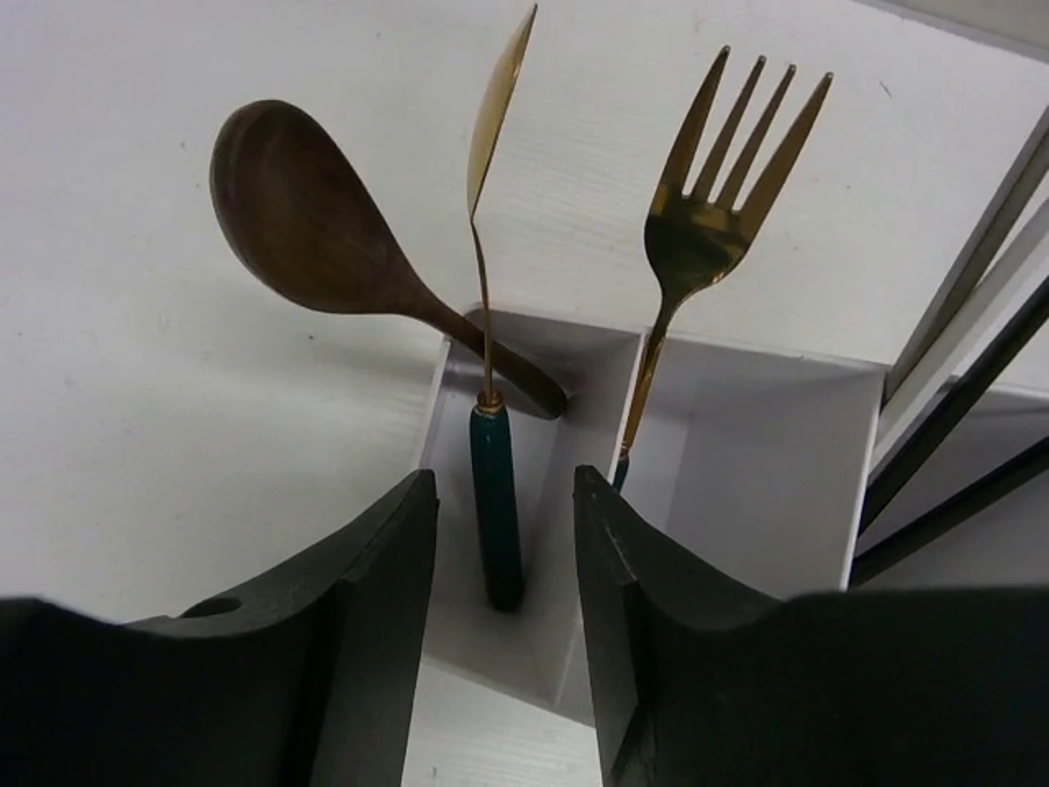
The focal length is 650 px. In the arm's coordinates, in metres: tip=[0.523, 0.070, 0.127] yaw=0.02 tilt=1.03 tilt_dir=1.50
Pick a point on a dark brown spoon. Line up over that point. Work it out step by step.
Dark brown spoon: pixel (300, 220)
Spot straight below the gripper: (490, 485)
Gap right in the image ≈ -0.040 m
Gap up in the image ≈ 0.046 m
Image right, in the arm's axes = (cos(yaw), sin(yaw)) = (cos(0.02), sin(0.02)) = (1.000, 0.020)
Image up, in the arm's axes = (-sin(yaw), cos(yaw)) = (-0.020, 1.000)
Move = gap right · image right + gap up · image up = -0.040 · (1.000, 0.020) + 0.046 · (-0.020, 1.000) = (-0.041, 0.045) m
New position = tip + move = (0.523, 0.070) + (-0.041, 0.045) = (0.482, 0.115) m
Distance to move = √((-0.041)² + 0.045²) = 0.061 m
Lined up to begin with (within 0.02 m)? 0.061 ≥ 0.02, so no
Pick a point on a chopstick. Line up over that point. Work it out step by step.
Chopstick: pixel (941, 517)
Spot straight below the gripper: (490, 485)
Gap right in the image ≈ 0.109 m
Gap up in the image ≈ -0.010 m
Image right, in the arm's axes = (cos(yaw), sin(yaw)) = (cos(0.02), sin(0.02)) = (1.000, 0.020)
Image up, in the arm's axes = (-sin(yaw), cos(yaw)) = (-0.020, 1.000)
Move = gap right · image right + gap up · image up = 0.109 · (1.000, 0.020) + (-0.010) · (-0.020, 1.000) = (0.109, -0.008) m
New position = tip + move = (0.523, 0.070) + (0.109, -0.008) = (0.632, 0.062) m
Distance to move = √(0.109² + (-0.008)²) = 0.109 m
Lined up to begin with (within 0.02 m)? 0.109 ≥ 0.02, so no
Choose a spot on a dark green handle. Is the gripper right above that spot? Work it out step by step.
Dark green handle: pixel (489, 425)
Spot straight below the gripper: (490, 485)
Gap right in the image ≈ -0.001 m
Gap up in the image ≈ 0.016 m
Image right, in the arm's axes = (cos(yaw), sin(yaw)) = (cos(0.02), sin(0.02)) = (1.000, 0.020)
Image up, in the arm's axes = (-sin(yaw), cos(yaw)) = (-0.020, 1.000)
Move = gap right · image right + gap up · image up = -0.001 · (1.000, 0.020) + 0.016 · (-0.020, 1.000) = (-0.001, 0.016) m
New position = tip + move = (0.523, 0.070) + (-0.001, 0.016) = (0.522, 0.086) m
Distance to move = √((-0.001)² + 0.016²) = 0.016 m
Lined up (within 0.02 m)? 0.016 < 0.02, so yes
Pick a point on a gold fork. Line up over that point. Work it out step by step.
Gold fork: pixel (697, 258)
Spot straight below the gripper: (490, 485)
Gap right in the image ≈ 0.045 m
Gap up in the image ≈ 0.051 m
Image right, in the arm's axes = (cos(yaw), sin(yaw)) = (cos(0.02), sin(0.02)) = (1.000, 0.020)
Image up, in the arm's axes = (-sin(yaw), cos(yaw)) = (-0.020, 1.000)
Move = gap right · image right + gap up · image up = 0.045 · (1.000, 0.020) + 0.051 · (-0.020, 1.000) = (0.044, 0.052) m
New position = tip + move = (0.523, 0.070) + (0.044, 0.052) = (0.567, 0.122) m
Distance to move = √(0.044² + 0.052²) = 0.068 m
Lined up to begin with (within 0.02 m)? 0.068 ≥ 0.02, so no
